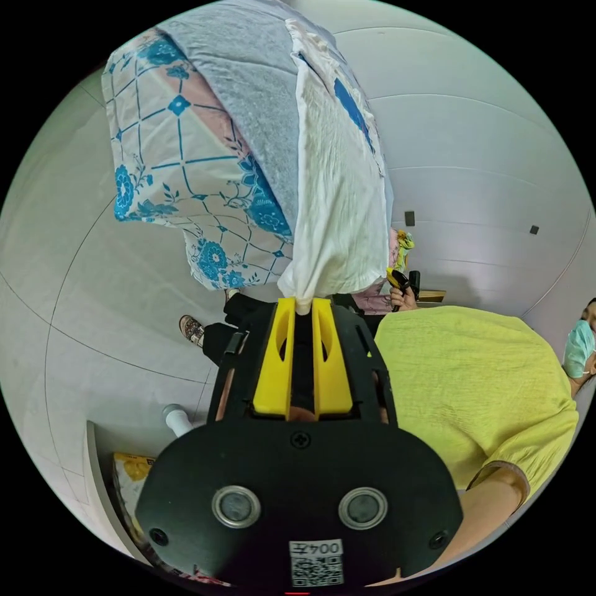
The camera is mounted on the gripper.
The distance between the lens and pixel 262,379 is 6.9 cm.
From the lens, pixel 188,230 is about 27.5 cm away.
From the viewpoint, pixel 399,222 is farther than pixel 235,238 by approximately 97.6 cm.
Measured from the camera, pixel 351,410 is 6.1 cm away.
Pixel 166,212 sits 16.4 cm from the camera.
